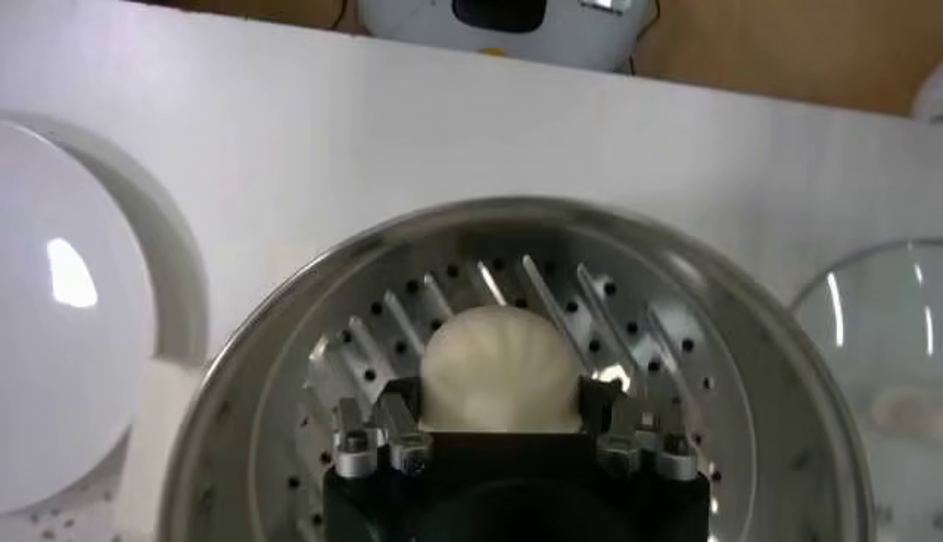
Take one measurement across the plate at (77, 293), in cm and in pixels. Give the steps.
Physical size ≈ 26.4 cm
Opposite edges: (78, 162), (78, 480)
Size in pixels = 480 - 162 = 318 px
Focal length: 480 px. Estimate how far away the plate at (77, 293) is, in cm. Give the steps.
Depth = focal length * physical size / size in pixels = 480 * 26.4 / 318 = 39.8 cm
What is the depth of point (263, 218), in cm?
40.1
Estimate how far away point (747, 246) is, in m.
0.414
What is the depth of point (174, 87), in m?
0.392
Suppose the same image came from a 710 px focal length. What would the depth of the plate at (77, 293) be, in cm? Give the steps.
Depth = focal length * physical size / size in pixels = 710 * 26.4 / 318 = 58.9 cm
